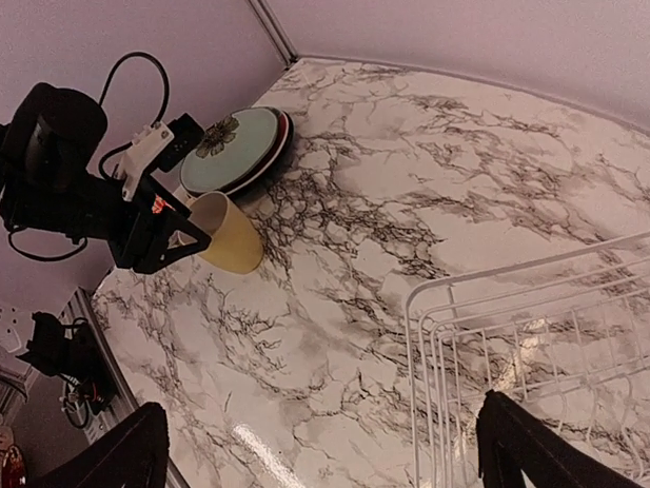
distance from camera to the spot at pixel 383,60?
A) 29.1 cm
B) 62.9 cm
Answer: B
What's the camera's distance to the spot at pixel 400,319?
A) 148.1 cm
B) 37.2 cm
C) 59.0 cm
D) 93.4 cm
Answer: B
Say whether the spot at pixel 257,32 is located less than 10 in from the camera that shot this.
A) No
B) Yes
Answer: A
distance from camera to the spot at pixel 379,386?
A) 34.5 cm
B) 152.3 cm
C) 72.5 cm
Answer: A
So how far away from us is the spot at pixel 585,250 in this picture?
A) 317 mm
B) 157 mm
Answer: A
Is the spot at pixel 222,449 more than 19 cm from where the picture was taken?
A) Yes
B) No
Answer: A
